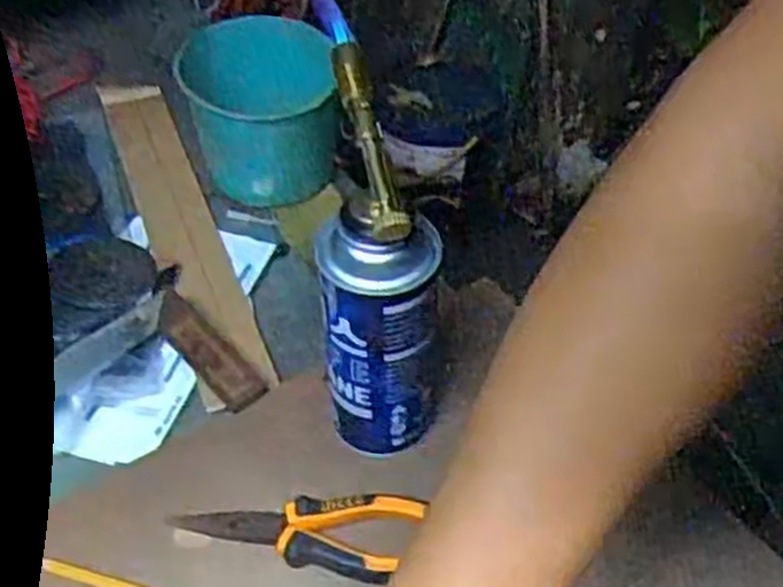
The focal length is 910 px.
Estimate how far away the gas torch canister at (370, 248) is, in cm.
52.9
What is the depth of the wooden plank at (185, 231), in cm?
71.9
